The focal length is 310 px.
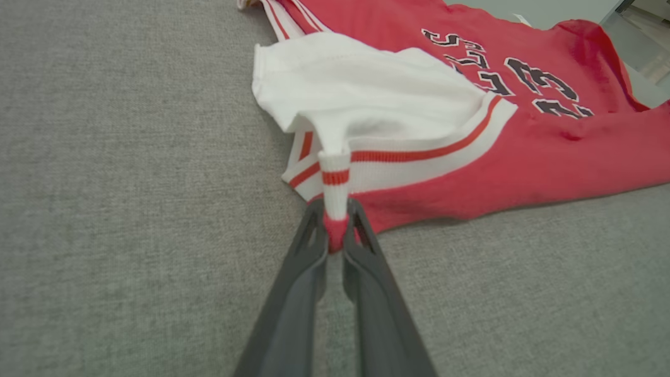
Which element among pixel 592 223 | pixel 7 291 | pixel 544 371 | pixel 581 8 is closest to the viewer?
pixel 7 291

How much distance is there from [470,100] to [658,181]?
0.19m

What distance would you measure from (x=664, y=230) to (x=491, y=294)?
6.86 inches

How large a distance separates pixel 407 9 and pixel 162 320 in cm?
30.9

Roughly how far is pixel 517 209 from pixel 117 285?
0.594 ft

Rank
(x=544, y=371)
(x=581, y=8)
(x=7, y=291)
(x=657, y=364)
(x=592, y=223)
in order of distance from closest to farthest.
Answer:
(x=7, y=291), (x=544, y=371), (x=657, y=364), (x=592, y=223), (x=581, y=8)

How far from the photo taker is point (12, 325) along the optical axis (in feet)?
0.26

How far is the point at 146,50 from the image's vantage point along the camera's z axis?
0.15 m

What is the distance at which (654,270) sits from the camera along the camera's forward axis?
0.18 m

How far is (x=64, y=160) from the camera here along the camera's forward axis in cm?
10.8

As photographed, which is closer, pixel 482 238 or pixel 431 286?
pixel 431 286

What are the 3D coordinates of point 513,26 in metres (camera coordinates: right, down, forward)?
(0.213, -0.193, 0.370)

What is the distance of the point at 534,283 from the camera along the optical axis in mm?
143

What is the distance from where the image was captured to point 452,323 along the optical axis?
0.12m

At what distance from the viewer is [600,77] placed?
32.6 centimetres

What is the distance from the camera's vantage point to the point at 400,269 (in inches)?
4.93

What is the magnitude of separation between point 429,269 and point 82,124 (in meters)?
0.15

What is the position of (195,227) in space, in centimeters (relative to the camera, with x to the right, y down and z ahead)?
(-5.0, 1.4, 10.9)

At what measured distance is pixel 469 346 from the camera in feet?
0.39

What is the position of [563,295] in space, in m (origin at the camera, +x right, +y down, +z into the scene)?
(0.107, 0.051, 0.145)

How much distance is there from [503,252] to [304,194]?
3.87 inches

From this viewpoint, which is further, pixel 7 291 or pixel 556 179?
pixel 556 179
